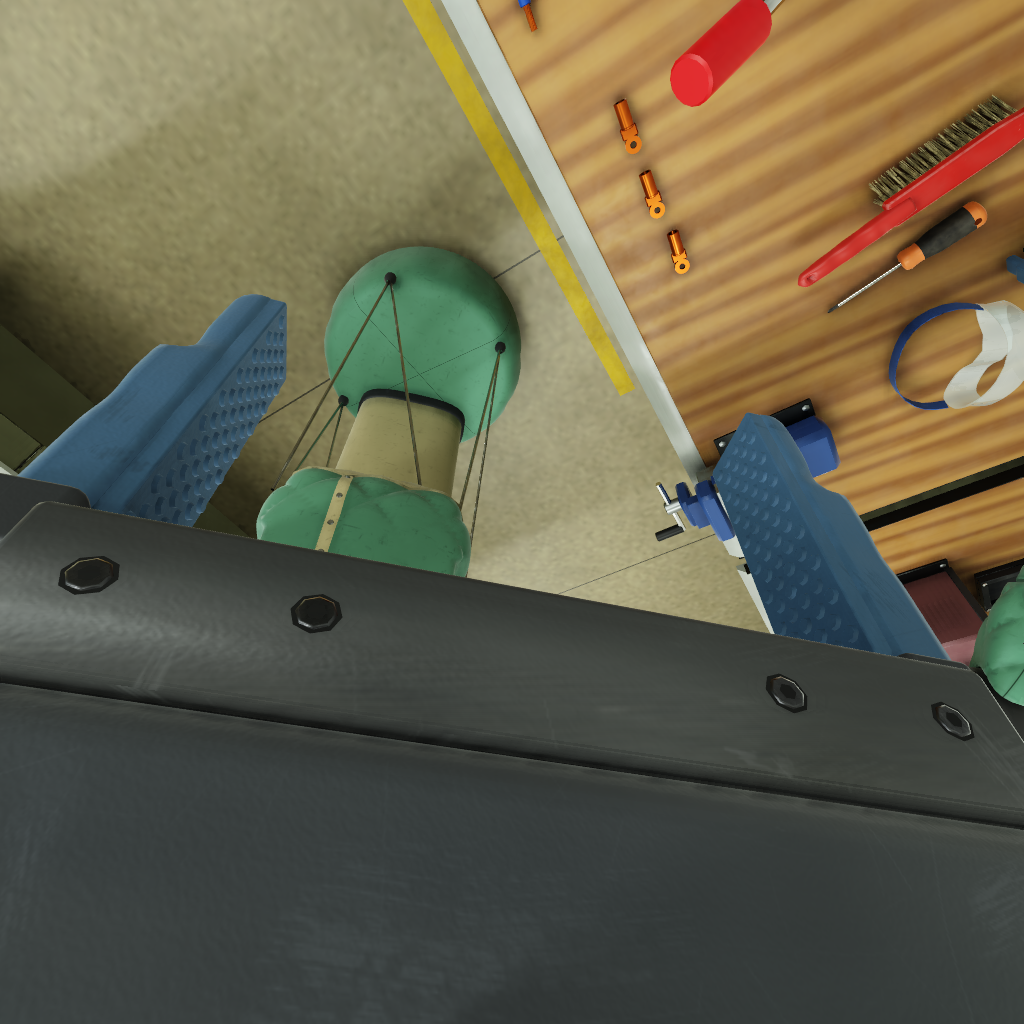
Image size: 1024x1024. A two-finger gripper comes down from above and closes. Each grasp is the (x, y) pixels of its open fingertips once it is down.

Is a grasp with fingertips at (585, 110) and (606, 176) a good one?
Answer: No

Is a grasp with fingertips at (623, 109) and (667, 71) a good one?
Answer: No

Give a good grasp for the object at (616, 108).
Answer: [[604, 140], [648, 105]]

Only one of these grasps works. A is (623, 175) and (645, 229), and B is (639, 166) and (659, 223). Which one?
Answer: B

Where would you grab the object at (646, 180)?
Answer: [[627, 204], [675, 181]]

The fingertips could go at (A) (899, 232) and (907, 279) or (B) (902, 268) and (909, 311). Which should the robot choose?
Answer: A

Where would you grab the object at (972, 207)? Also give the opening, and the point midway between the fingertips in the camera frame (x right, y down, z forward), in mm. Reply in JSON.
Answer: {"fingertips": [[912, 224], [930, 263]], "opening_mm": 67, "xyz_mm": [552, -360, 822]}

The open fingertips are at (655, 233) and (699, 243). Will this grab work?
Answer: Yes

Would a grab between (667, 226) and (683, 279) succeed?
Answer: Yes

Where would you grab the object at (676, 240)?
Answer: [[656, 260], [697, 238]]

